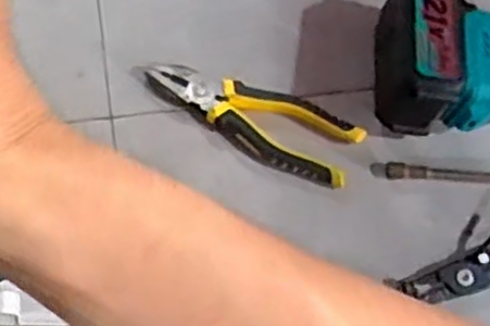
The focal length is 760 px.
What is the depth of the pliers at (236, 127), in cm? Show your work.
Edge pixels: (142, 66), (352, 144)
Actual span across the view ≈ 18.8 cm
Span in pixels = sqrt((352 - 142)^2 + (144 - 66)^2) = 224 px
Depth = focal length * actual span / span in pixels = 760 * 18.8 / 224 = 63.8 cm
